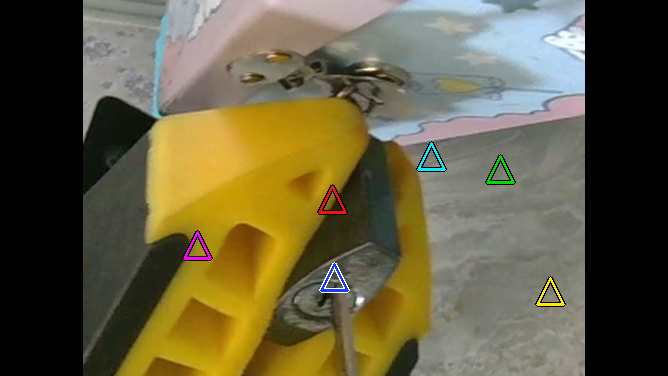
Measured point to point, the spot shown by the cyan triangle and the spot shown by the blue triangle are 11.7 cm apart.
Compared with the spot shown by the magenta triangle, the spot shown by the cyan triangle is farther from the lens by 11.6 cm.
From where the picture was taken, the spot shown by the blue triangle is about 9.6 cm away.
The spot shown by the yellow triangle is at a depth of 15.0 cm.
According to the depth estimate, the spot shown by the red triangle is 9.9 cm from the camera.
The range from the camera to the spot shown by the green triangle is 17.1 cm.
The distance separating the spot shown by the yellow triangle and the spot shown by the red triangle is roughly 7.9 cm.
